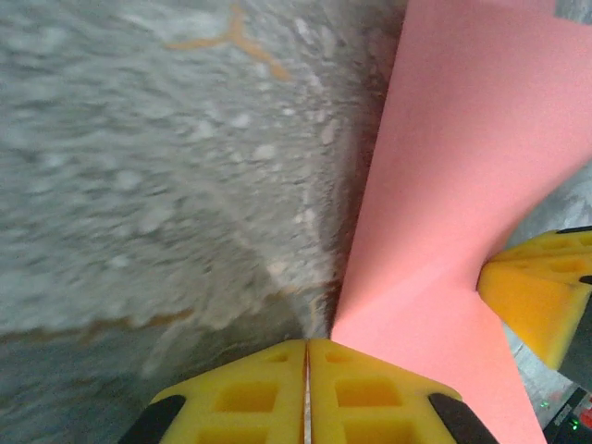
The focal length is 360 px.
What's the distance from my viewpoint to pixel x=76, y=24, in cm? 4.5 cm.
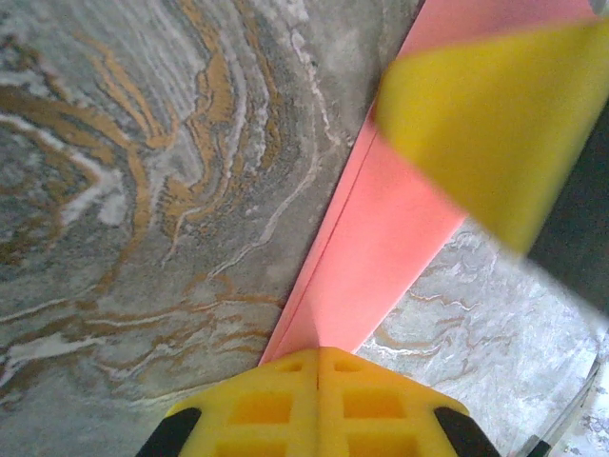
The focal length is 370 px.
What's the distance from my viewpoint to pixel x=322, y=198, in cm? 7.8 cm.
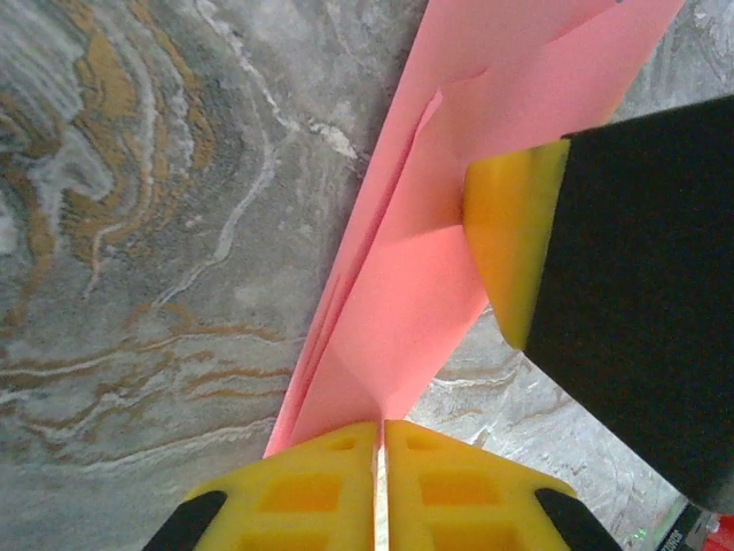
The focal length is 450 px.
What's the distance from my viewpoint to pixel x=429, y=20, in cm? 8.7 cm.
